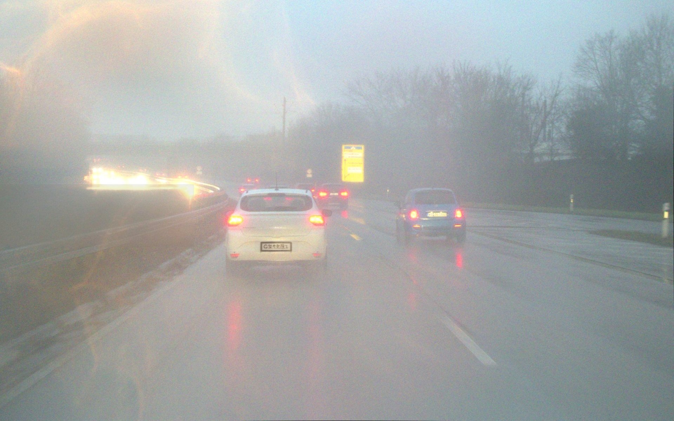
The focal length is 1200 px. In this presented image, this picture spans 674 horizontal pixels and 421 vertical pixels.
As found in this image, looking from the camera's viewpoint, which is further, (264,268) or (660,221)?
(660,221)

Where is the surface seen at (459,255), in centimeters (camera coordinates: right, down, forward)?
(318, 126, 3063)

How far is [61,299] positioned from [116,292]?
1.38 meters

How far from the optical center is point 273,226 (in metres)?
19.0

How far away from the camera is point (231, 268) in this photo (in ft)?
63.0

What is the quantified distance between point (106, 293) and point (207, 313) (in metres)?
3.05

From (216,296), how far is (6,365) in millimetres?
8832

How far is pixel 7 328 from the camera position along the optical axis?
12306mm

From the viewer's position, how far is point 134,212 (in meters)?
24.7

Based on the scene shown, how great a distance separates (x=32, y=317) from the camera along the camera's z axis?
13.0 metres

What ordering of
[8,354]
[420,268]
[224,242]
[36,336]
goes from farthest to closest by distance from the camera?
1. [420,268]
2. [224,242]
3. [36,336]
4. [8,354]

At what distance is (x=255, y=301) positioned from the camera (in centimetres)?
1901

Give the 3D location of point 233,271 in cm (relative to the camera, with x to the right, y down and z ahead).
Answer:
(-161, 103, 1902)

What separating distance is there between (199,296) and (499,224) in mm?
13291

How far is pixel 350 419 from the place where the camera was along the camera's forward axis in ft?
26.2

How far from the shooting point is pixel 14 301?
15.0 meters

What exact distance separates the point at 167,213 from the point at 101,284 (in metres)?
14.1

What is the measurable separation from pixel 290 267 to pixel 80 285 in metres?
3.66

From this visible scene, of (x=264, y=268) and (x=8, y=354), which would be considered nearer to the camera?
(x=8, y=354)

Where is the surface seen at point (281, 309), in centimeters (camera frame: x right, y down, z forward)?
(-85, 162, 1905)

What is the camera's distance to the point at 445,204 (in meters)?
30.8

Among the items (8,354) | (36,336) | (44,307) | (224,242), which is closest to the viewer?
(8,354)

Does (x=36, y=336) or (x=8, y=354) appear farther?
(x=36, y=336)
